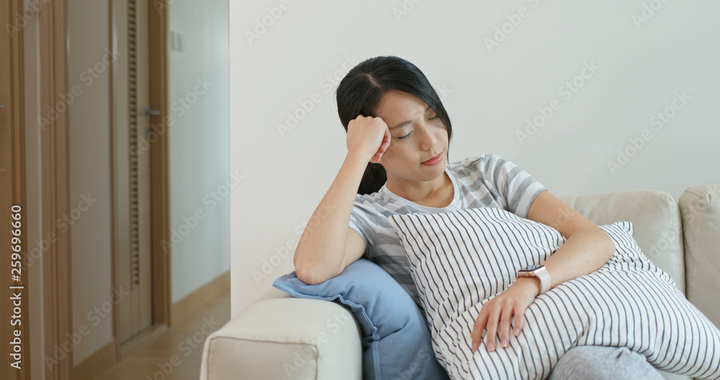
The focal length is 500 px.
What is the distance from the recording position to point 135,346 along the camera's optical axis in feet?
8.43

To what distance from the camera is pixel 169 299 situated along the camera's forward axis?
2910mm

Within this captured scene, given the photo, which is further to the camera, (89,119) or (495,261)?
(89,119)

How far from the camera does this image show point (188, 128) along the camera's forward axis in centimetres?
321

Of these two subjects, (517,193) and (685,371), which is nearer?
(685,371)

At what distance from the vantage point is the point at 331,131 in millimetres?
1790

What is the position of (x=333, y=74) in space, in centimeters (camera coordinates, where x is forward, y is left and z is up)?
(178, 10, 41)

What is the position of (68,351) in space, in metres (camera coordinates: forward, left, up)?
(1.97, 1.15, -0.63)

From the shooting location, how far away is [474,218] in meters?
1.12

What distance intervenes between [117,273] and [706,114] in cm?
252

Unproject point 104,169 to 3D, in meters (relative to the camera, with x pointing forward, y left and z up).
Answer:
(2.34, 1.20, 0.10)

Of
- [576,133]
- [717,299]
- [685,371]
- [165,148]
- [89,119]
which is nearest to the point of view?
[685,371]

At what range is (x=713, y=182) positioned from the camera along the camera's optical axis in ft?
5.48

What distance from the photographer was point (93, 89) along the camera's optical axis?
2244 mm

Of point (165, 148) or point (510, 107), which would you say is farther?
point (165, 148)

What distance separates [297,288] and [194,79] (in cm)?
266

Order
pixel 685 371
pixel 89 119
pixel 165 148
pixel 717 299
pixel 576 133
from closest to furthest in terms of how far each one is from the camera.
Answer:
1. pixel 685 371
2. pixel 717 299
3. pixel 576 133
4. pixel 89 119
5. pixel 165 148

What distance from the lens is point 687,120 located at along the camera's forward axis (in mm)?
1663

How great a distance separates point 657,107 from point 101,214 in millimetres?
2312

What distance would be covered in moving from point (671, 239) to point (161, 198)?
255cm

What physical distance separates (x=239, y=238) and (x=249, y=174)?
0.23 meters

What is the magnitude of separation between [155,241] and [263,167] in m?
1.45

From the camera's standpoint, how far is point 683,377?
1137 mm
